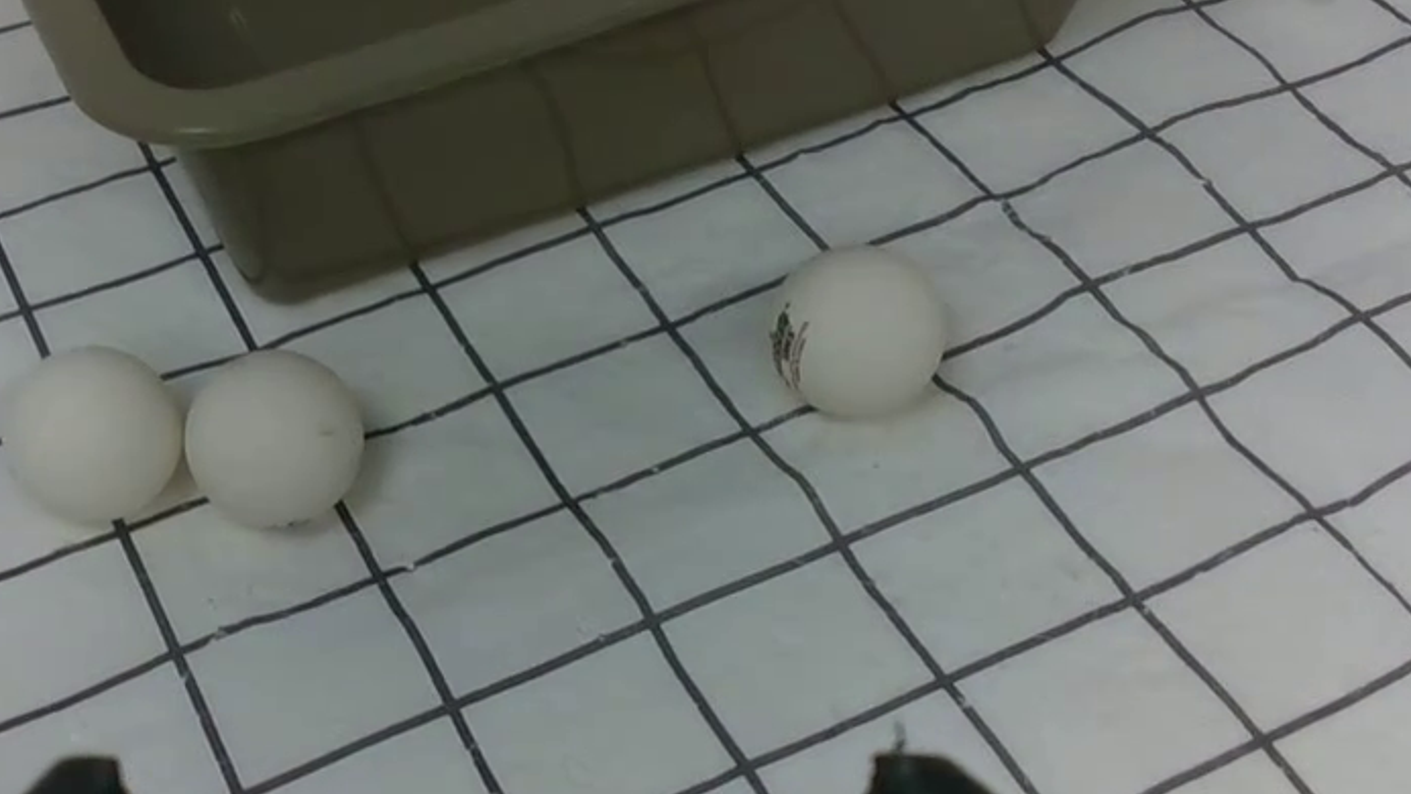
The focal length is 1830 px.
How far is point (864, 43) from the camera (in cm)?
47.7
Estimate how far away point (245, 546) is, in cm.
42.5
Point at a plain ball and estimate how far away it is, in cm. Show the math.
Position in the image: (858, 328)
Edges: (772, 333), (945, 333)
Apparent size = 945 - 772 = 173 px
True size: about 3.9 cm
Depth = focal length * true size / apparent size = 1830 * 3.9 / 173 = 41.3 cm
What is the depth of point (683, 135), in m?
0.481
